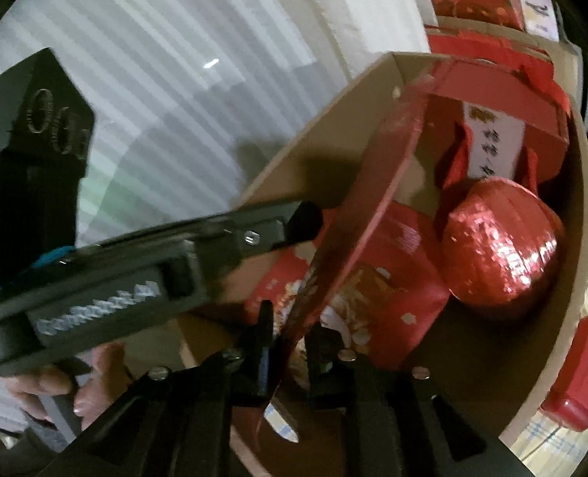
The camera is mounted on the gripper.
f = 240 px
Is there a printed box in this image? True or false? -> True
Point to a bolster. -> Bolster not visible
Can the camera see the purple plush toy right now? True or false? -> False
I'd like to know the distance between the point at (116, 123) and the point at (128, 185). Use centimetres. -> 10.1 cm
